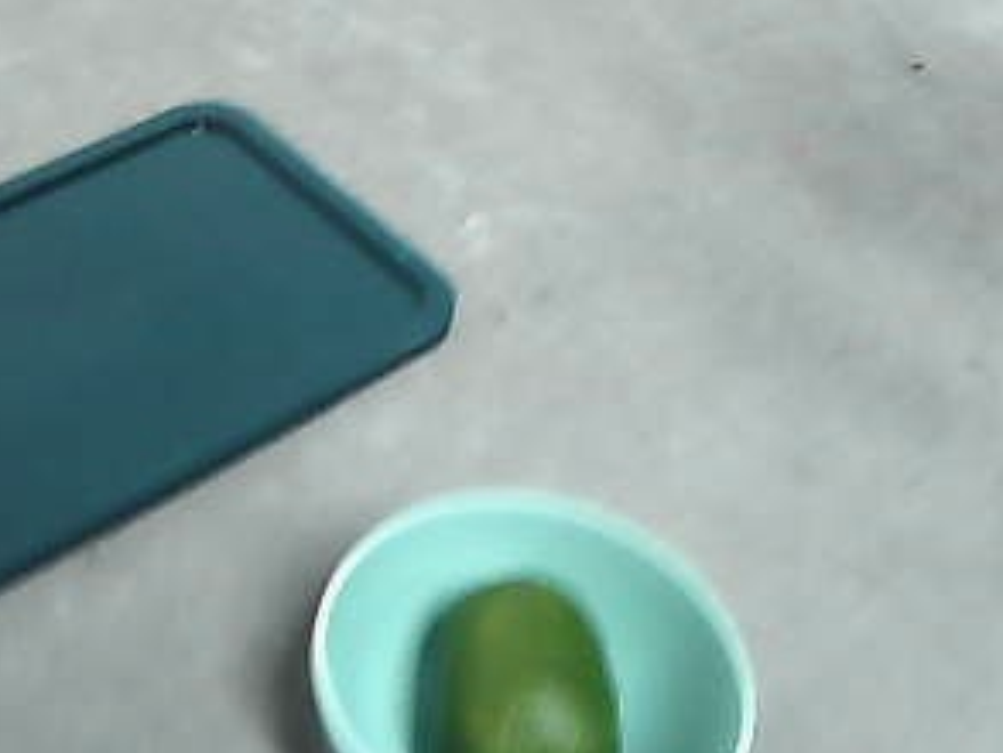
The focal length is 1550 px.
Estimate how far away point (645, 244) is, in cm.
63.1
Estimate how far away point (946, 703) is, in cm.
49.7
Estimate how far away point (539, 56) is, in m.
0.71
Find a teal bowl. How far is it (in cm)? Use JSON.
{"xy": [669, 631], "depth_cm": 45.8}
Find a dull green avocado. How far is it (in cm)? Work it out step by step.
Pixel: (515, 741)
Opposite edges: (422, 710), (617, 710)
Span in the image = 617 - 422 = 195 px
Physical span: about 5.6 cm
Depth = focal length * physical span / span in the image = 1550 * 5.6 / 195 = 44.5 cm
